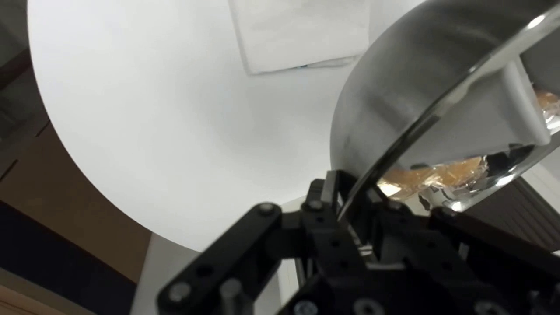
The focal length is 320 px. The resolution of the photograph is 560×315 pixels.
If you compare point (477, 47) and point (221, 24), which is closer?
point (477, 47)

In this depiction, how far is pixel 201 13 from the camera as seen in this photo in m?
0.418

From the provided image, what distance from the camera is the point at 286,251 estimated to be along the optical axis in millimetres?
121

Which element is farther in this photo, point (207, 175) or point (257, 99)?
point (207, 175)

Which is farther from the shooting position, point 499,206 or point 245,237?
point 499,206

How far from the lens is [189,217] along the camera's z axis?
26.95 inches

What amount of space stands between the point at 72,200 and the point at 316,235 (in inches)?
44.80

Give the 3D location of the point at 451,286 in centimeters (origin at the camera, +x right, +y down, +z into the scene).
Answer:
(4.1, 3.1, 7.8)

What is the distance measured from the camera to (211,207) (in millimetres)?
669

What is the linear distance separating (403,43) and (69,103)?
1.698 feet

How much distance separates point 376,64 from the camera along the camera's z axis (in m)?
0.140

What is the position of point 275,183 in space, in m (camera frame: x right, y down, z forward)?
(-0.012, 0.050, 0.638)

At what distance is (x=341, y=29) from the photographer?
0.433 metres

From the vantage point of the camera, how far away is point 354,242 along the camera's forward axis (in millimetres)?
100

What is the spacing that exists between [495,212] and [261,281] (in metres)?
0.501

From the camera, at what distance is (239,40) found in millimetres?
435

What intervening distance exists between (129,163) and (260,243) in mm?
541

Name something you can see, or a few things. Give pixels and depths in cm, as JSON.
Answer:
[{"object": "bowl", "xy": [389, 83], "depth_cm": 12.9}]
